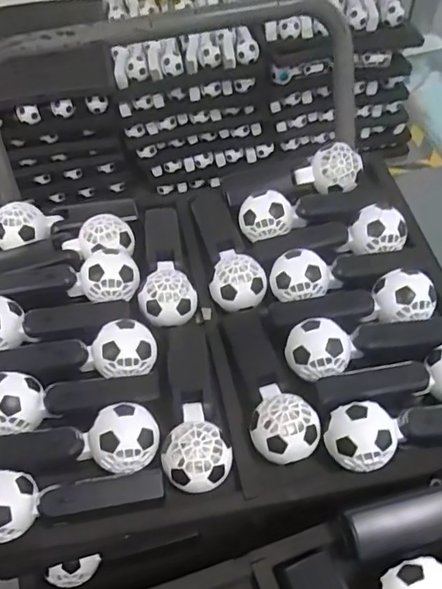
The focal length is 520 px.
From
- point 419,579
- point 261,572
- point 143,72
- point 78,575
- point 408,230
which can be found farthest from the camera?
point 143,72

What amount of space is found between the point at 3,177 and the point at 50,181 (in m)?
1.079

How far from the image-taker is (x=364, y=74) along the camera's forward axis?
1749mm

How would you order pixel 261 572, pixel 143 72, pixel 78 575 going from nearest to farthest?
pixel 261 572, pixel 78 575, pixel 143 72

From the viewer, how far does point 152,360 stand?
51.8cm

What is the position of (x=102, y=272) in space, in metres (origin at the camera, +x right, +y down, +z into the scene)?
(-0.127, -0.020, 0.566)

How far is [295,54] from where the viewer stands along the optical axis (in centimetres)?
167.3

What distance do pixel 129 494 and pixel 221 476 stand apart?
0.272ft

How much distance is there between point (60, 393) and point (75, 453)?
6.1cm

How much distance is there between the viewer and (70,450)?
1.479 feet

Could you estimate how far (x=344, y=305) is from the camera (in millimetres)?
560

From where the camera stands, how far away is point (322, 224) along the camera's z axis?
63.8cm

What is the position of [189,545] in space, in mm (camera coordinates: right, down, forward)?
(-35, 279, 551)

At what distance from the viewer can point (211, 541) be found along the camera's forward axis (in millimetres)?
551

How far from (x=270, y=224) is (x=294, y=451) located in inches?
11.11

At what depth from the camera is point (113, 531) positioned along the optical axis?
453 millimetres

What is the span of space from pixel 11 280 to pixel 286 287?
304 mm

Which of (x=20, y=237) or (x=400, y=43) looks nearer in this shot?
(x=20, y=237)

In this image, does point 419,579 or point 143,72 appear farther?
point 143,72

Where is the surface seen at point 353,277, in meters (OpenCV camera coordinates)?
(0.147, -0.015, 0.593)

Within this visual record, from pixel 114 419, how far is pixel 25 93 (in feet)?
3.954

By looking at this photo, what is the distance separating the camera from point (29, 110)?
1.488 m

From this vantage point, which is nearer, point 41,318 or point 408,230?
point 41,318
